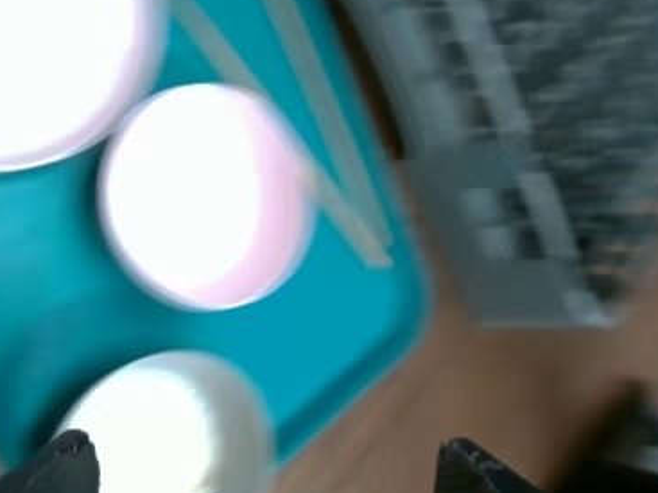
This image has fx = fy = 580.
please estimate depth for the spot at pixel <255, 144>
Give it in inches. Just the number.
13.2

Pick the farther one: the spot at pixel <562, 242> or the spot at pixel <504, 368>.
spot at pixel <504, 368>

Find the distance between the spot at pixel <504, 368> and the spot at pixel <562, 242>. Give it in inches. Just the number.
6.3

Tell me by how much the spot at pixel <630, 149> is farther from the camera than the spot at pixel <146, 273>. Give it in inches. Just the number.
11.2

